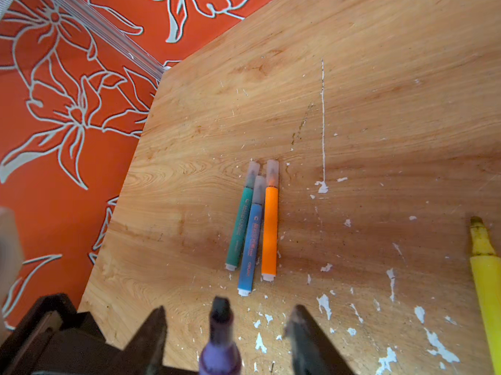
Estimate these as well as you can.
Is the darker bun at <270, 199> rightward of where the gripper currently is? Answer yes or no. can't see any darker bun
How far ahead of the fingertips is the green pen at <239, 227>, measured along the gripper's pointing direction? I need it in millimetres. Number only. 187
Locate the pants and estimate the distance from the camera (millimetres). pants not found
